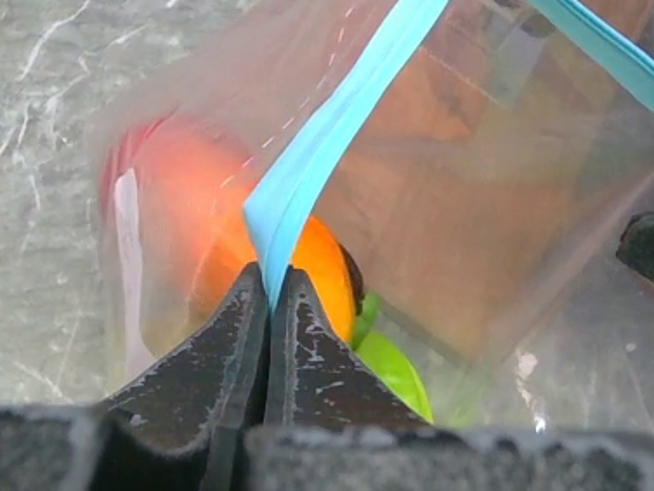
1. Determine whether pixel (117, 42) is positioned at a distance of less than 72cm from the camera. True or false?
true
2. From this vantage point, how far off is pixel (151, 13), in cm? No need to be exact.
About 45cm.
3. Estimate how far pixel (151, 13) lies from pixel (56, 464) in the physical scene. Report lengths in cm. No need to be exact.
They're about 45cm apart.
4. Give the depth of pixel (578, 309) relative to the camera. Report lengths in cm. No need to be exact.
48cm.
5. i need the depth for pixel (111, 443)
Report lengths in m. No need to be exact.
0.04m from the camera.
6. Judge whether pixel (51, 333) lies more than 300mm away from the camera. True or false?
true
